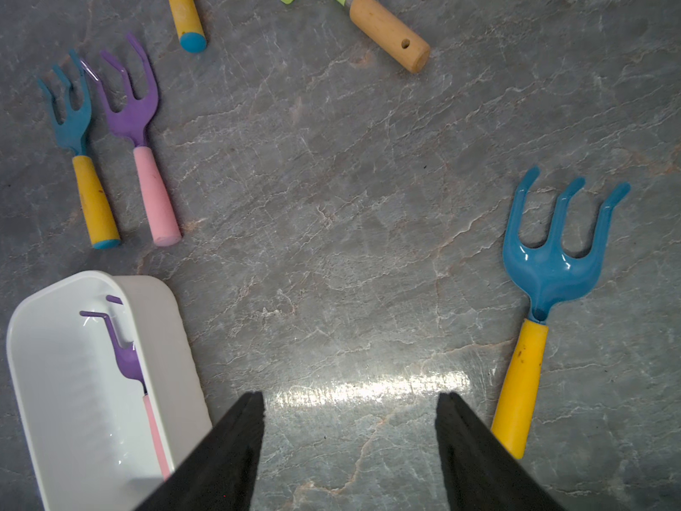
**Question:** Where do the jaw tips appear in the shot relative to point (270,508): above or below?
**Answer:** above

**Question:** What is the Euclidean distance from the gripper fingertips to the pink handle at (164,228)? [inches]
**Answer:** 11.3

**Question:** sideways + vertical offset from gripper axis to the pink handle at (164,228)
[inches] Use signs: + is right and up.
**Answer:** (-7.6, -1.1)

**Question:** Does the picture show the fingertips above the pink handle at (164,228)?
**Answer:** no

